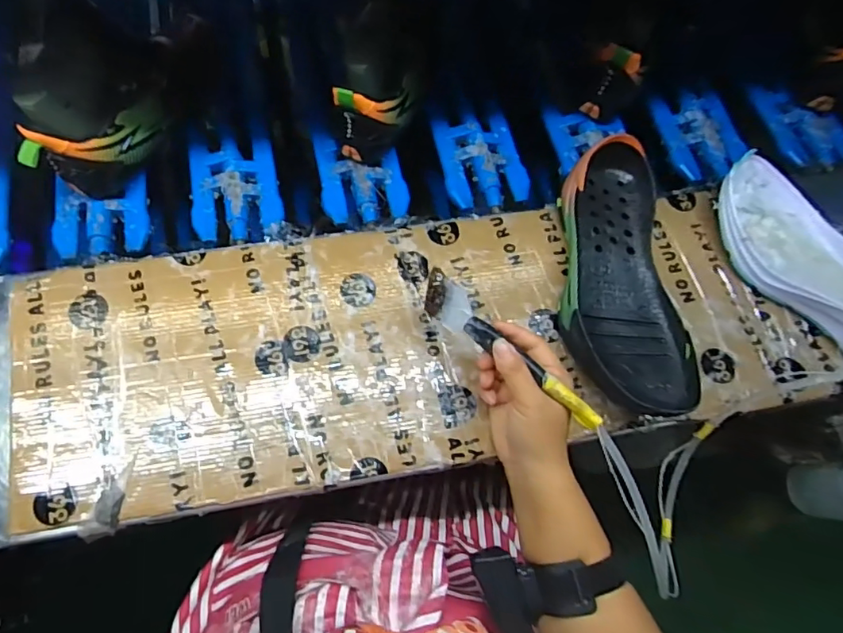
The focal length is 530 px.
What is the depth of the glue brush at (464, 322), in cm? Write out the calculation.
Edges: (430, 275), (596, 430)
Real span parallel to the image plane ~ 18.7 cm
Apparent span = sqrt((596 - 430)**2 + (430 - 275)**2) = 227 px
Distance = focal length * real span / apparent span = 530 * 18.7 / 227 = 43.7 cm
